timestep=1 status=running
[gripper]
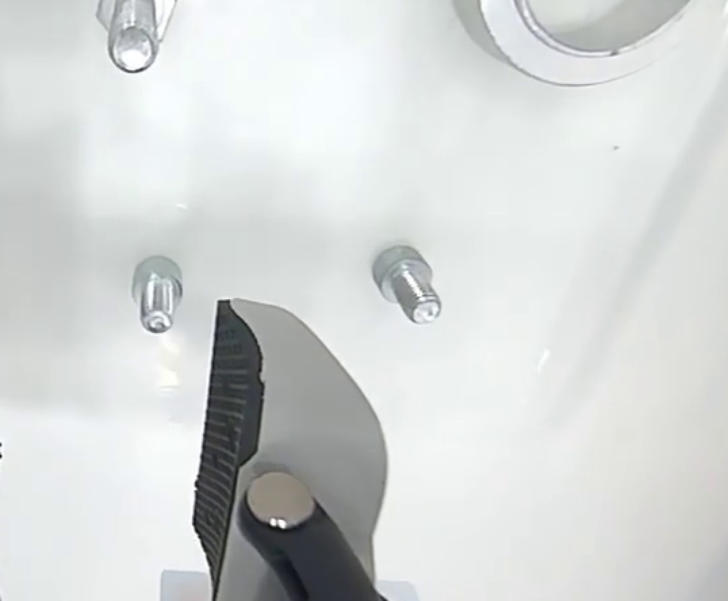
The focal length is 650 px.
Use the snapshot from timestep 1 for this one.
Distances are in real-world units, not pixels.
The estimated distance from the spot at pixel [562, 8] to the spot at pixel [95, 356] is 13 cm.
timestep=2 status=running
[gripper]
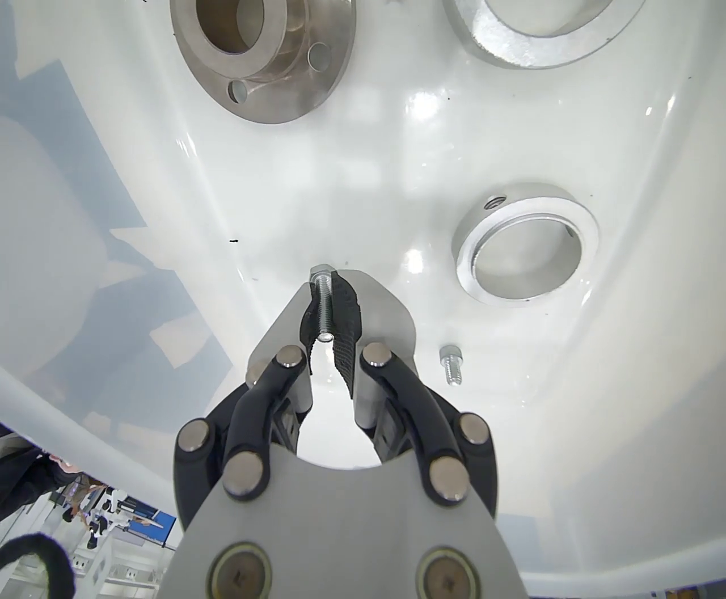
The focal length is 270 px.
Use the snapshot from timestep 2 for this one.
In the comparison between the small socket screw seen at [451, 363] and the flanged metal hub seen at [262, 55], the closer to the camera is the flanged metal hub.
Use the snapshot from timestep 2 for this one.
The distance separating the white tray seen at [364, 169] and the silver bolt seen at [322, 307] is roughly 6 cm.
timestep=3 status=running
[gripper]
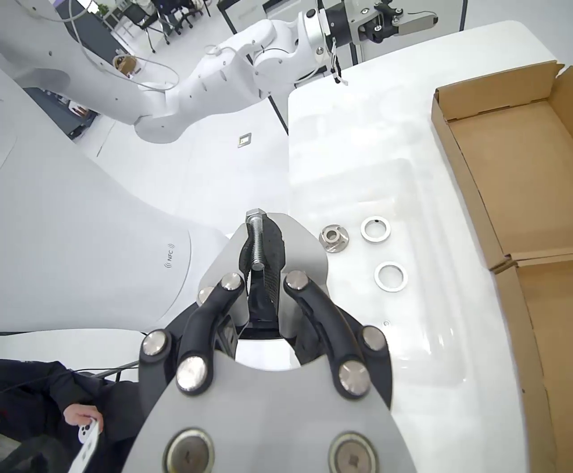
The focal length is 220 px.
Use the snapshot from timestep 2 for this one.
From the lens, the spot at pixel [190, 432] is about 7 cm away.
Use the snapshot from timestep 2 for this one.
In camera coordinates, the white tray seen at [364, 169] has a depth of 10 cm.
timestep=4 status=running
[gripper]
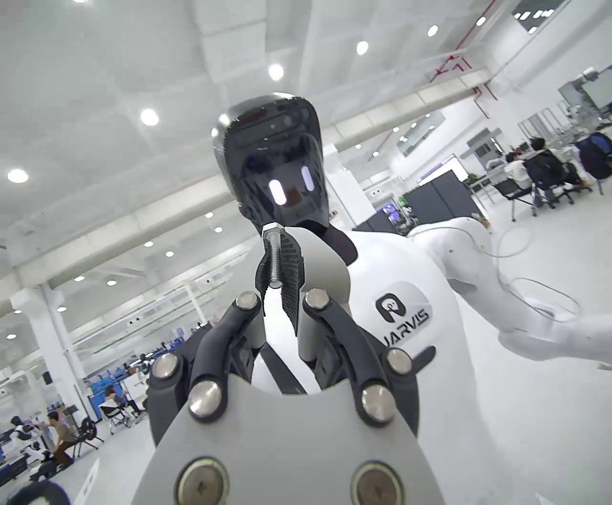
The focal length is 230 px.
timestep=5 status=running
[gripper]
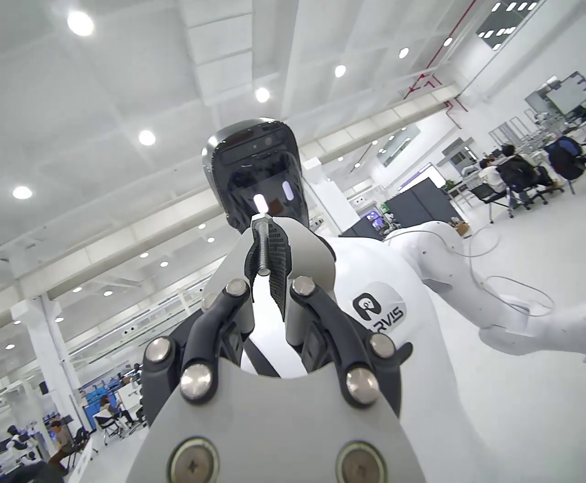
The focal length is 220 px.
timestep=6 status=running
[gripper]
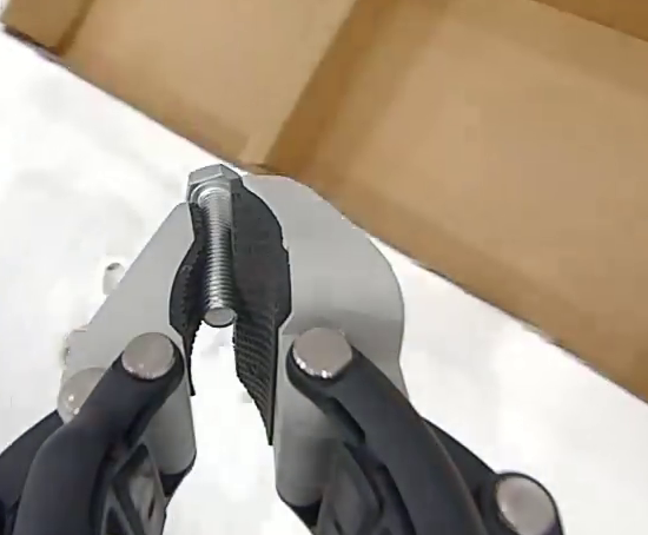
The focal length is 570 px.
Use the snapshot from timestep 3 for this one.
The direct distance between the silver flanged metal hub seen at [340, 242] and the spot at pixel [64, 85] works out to 51 cm.
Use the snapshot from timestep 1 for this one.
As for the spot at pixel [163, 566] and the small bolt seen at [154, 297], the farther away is the spot at pixel [163, 566].
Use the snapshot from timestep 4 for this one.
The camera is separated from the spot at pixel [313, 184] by 34 cm.
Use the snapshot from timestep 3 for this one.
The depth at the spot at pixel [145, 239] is 31 cm.
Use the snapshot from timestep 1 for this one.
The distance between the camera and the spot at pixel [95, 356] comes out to 17 cm.
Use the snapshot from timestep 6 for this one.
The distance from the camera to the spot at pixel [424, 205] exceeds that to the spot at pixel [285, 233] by 31 cm.
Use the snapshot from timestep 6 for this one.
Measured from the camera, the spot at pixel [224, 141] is 47 cm away.
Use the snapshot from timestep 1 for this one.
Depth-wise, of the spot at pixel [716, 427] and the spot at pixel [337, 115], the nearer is the spot at pixel [337, 115].
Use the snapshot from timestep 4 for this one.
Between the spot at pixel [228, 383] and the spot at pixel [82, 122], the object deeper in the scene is the spot at pixel [82, 122].
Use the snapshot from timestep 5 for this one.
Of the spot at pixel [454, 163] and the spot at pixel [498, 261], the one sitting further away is the spot at pixel [454, 163].
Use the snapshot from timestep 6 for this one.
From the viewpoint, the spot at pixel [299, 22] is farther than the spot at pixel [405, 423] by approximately 38 cm.
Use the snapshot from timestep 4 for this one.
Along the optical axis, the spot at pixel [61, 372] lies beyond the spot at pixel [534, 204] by 133 cm.
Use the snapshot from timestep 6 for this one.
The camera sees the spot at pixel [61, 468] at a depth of 7 cm.
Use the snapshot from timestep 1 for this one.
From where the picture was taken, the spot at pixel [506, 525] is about 24 cm away.
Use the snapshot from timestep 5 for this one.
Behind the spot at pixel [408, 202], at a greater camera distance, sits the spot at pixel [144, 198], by 79 cm.
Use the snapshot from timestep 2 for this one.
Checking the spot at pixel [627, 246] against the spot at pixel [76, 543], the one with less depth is the spot at pixel [627, 246].
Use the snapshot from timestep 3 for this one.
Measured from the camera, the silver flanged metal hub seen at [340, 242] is 39 cm away.
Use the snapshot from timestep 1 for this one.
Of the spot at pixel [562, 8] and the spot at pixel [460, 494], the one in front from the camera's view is the spot at pixel [562, 8].
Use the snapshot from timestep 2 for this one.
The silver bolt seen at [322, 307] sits 12 cm from the camera.
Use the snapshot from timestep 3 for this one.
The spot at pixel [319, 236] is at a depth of 43 cm.
